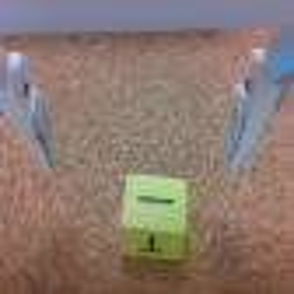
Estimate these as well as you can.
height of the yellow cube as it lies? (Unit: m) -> 0.035
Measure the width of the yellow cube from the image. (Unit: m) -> 0.031
